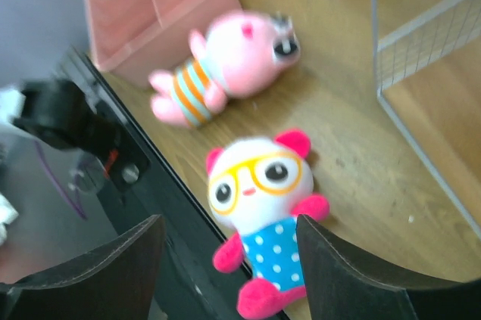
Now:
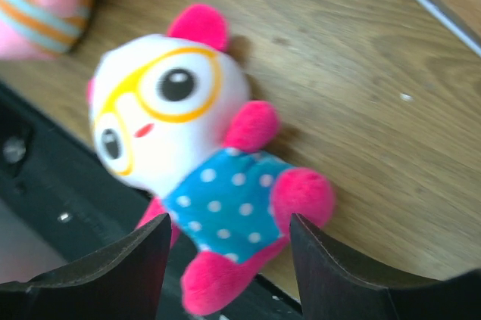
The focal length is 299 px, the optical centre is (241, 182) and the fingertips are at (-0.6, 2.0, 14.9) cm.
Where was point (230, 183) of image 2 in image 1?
[291, 238]
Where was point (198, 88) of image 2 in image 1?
[287, 177]
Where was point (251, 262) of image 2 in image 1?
[287, 294]
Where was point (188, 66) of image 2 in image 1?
[285, 164]
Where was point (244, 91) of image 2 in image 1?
[311, 186]
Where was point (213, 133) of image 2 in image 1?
[288, 205]
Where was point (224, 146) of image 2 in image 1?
[292, 215]
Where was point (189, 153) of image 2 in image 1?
[271, 213]
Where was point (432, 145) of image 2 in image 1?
[422, 254]
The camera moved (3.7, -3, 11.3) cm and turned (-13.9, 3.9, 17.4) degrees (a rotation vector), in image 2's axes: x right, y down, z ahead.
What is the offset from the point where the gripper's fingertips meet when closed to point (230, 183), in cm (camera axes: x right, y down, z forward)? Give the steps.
Match in image 1: (291, 238)
Lens distortion: small
Corrected for the turn = (291, 238) rotated by (13.9, -3.9, -17.4) degrees = (273, 152)
Shift in x = 273 − 230 = 43 px
Pixels from centre = 273 − 241 = 32 px
Depth = (focal length × move right − pixels from centre × move ahead) / shift = (299 × 3.7 − 32 × 11.3) / 43 = (1106.3 − 361.6) / 43 = 744.7 / 43 = 17.3 cm
Right of the camera = (x − centre x) × depth / focal length = (230 − 241) × 17.3 / 299 = -0.6 cm
Down from the camera = (y − centre y) × depth / focal length = (183 − 182) × 17.3 / 299 = 0.1 cm
From the fingertips = (right, down, depth) − fingertips = (-0.6, 0.1, 17.3) − (-0.6, 2.0, 14.9) = (0.0, -1.9, 2.4) cm
Between the fingers? no
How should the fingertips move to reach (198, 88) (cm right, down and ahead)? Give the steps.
Match in image 1: (287, 177)
Lens distortion: small
Corrected for the turn = (287, 177) rotated by (13.9, -3.9, -17.4) degrees = (253, 93)
Shift in x = 253 − 198 = 55 px
Pixels from centre = 253 − 241 = 12 px
Depth = (focal length × move right − pixels from centre × move ahead) / shift = (299 × 3.7 − 12 × 11.3) / 55 = (1106.3 − 135.6) / 55 = 970.7 / 55 = 17.6 cm
Right of the camera = (x − centre x) × depth / focal length = (198 − 241) × 17.6 / 299 = -2.5 cm
Down from the camera = (y − centre y) × depth / focal length = (88 − 182) × 17.6 / 299 = -5.5 cm
From the fingertips = (right, down, depth) − fingertips = (-2.5, -5.5, 17.6) − (-0.6, 2.0, 14.9) = (-1.9, -7.5, 2.7) cm
Between the fingers? no
